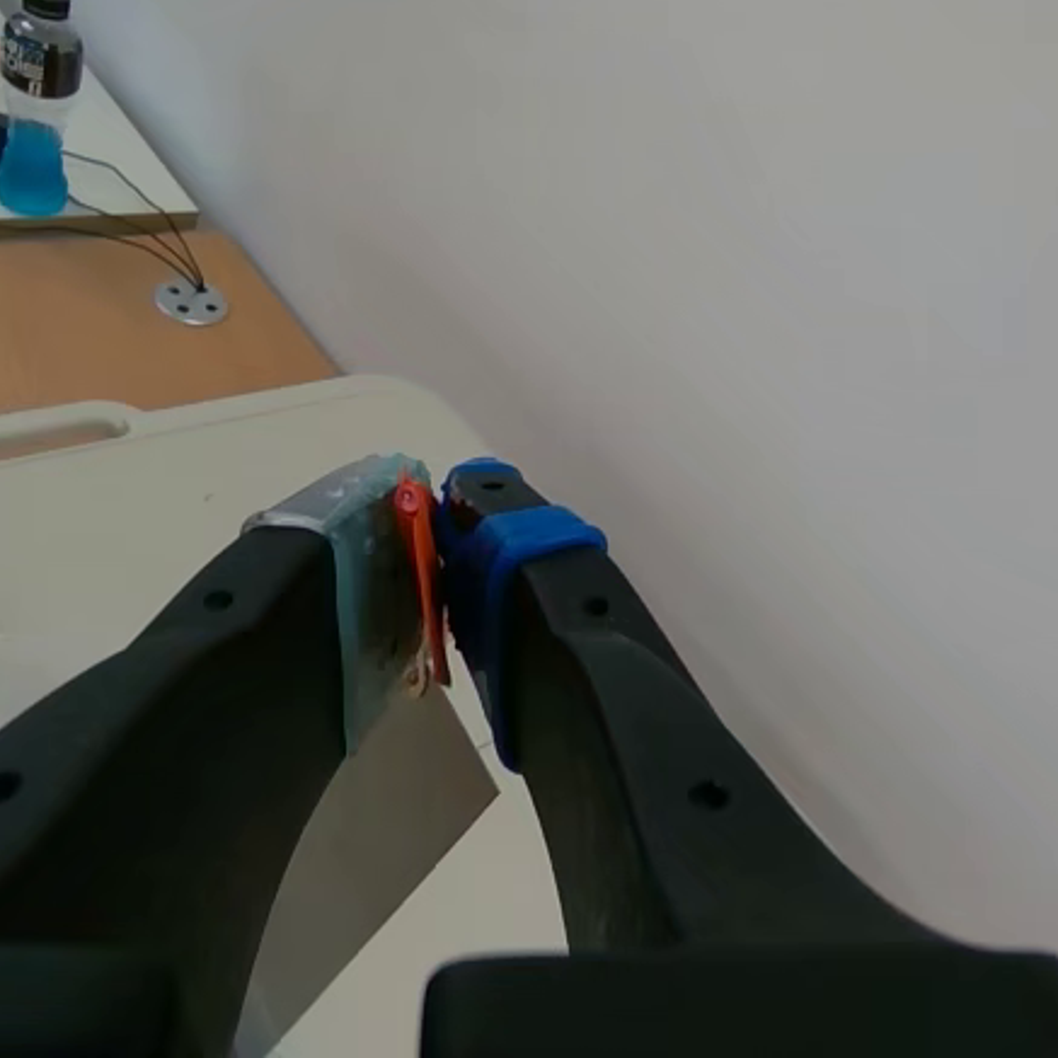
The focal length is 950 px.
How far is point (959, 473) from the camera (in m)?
0.578
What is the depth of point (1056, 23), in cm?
48.7
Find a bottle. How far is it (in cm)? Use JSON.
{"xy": [42, 47], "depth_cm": 85.8}
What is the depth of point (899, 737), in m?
0.646
